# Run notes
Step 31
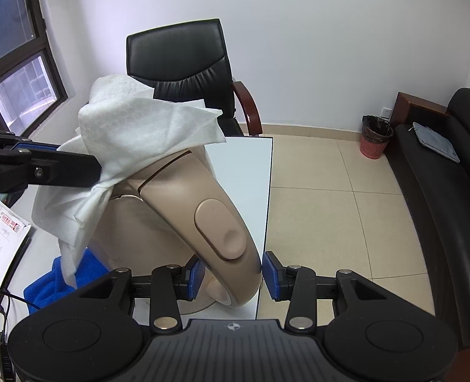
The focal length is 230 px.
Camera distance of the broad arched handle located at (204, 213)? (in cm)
12.1 centimeters
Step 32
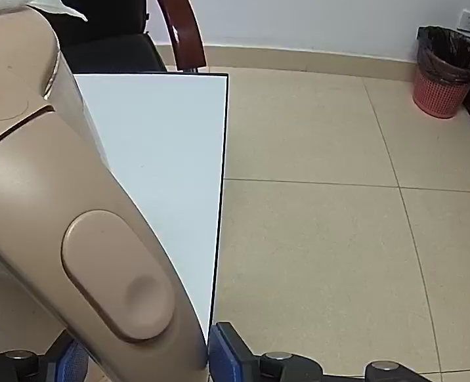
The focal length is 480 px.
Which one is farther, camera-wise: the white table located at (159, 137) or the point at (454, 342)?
The point at (454, 342)
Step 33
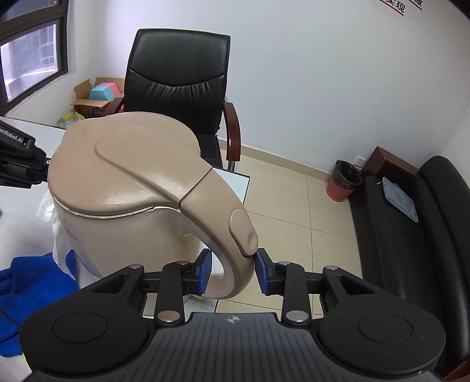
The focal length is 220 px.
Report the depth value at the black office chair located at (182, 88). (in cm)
93.2 centimeters
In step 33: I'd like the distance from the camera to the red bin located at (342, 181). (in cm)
153.1 centimeters
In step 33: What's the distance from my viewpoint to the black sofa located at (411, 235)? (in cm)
107.4 centimeters
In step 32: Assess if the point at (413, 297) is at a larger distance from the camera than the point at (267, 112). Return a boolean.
False
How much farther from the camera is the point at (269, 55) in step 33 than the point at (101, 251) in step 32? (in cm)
109.1 centimeters
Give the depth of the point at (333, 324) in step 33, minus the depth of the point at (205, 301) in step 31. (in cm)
-20.6 centimeters
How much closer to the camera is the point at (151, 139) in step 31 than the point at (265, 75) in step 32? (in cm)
170.5 centimeters
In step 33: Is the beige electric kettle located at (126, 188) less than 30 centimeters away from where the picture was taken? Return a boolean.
True
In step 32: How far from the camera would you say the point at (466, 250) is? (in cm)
133.4 centimeters
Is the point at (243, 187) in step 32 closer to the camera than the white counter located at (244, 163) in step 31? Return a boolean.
False
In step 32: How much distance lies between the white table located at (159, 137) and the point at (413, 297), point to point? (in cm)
99.2 centimeters
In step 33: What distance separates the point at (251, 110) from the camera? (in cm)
152.5 centimeters
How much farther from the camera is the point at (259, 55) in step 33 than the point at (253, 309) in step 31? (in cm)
93.7 centimeters
